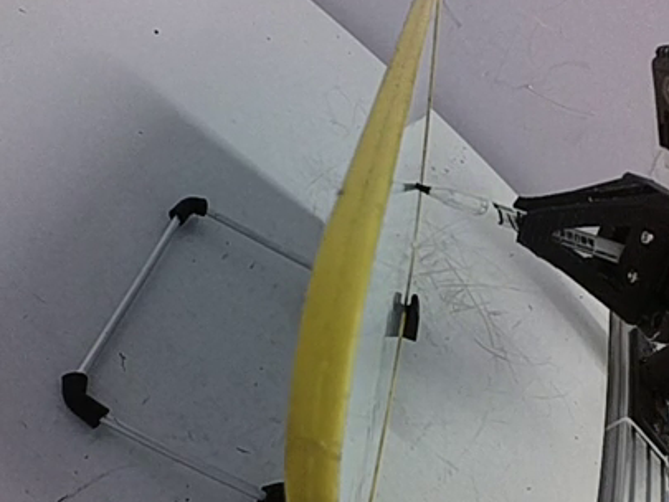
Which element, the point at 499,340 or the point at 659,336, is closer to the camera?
the point at 659,336

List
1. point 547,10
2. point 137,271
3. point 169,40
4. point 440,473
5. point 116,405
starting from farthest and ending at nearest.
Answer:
point 547,10, point 169,40, point 440,473, point 137,271, point 116,405

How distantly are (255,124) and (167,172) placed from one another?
11.9cm

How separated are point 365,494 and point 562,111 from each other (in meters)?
0.603

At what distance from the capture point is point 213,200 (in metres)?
0.358

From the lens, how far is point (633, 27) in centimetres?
62.2

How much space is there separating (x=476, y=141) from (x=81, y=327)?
0.639m

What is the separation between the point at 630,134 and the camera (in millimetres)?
673

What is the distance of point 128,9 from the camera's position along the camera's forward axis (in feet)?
1.485

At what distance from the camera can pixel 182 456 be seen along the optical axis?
0.771 ft

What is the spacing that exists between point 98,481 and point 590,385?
1.582 feet

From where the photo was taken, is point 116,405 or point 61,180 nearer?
point 116,405

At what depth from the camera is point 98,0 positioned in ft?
1.421

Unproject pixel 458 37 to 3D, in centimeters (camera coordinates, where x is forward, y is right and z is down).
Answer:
(72.7, 17.1, -29.6)

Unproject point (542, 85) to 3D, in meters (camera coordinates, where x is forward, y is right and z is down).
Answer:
(0.701, 0.279, -0.225)

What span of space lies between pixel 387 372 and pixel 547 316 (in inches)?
10.86

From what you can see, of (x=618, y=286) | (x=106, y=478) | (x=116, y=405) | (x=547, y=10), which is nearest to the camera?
(x=106, y=478)

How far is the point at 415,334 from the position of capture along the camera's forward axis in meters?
0.397

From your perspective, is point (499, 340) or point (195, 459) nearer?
point (195, 459)

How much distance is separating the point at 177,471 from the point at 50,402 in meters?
0.064

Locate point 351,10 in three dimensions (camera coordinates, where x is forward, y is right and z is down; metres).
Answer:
(0.773, 0.025, -0.352)

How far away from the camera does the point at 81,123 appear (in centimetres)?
32.9

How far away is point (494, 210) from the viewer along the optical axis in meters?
0.274
